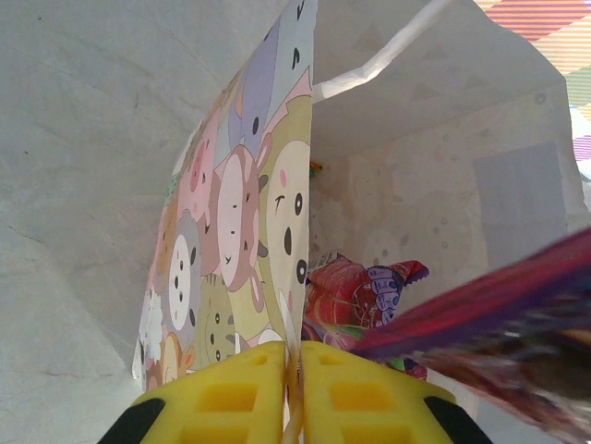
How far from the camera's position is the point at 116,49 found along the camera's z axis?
31.7cm

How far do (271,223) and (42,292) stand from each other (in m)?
0.261

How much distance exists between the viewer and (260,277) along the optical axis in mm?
104

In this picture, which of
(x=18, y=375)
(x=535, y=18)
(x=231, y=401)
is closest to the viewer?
(x=231, y=401)

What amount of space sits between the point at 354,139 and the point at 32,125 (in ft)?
0.817

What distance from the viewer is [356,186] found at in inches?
11.28

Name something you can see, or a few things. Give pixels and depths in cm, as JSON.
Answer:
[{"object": "bag", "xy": [240, 231], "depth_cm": 11.9}]

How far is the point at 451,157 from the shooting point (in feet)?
0.694

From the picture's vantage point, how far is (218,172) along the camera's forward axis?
14.3cm

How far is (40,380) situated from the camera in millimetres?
270

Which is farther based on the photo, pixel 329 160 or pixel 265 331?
pixel 329 160

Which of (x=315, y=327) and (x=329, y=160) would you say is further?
(x=329, y=160)

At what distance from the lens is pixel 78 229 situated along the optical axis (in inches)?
11.46

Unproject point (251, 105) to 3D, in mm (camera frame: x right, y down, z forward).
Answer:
(-13, -38, 118)

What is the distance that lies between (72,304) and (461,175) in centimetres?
29.7

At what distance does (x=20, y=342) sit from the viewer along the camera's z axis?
0.873ft

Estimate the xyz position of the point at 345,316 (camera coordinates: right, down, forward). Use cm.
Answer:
(2.7, 4.6, 17.7)

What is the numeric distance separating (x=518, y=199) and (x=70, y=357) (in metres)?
0.326
